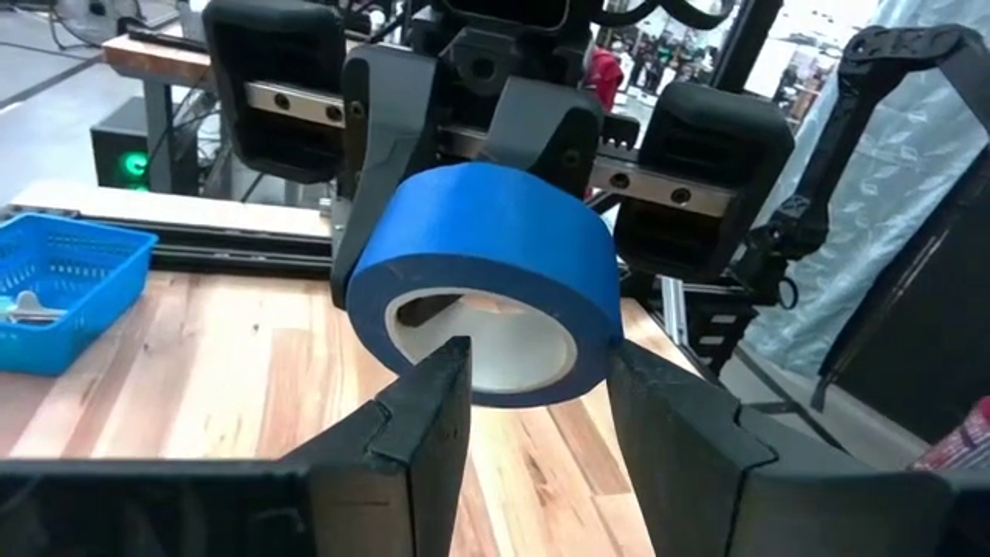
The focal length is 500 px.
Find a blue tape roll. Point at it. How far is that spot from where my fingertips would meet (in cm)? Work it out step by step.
Where the fingertips would meet: at (544, 370), depth ≈ 11.0 cm
Blue tape roll: at (483, 232), depth ≈ 9.4 cm
Ahead = object depth − fingertip depth = 9.4 − 11.0 = -1.6 cm
Right of the fingertips ≈ -1.3 cm
Down from the fingertips ≈ -2.8 cm
Total distance = √(ahead² + right² + down²) = √((-1.6)² + (-1.3)² + (-2.8)²) = 3.5 cm
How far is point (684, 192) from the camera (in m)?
0.168
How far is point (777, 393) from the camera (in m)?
2.041
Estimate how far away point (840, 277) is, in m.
2.066
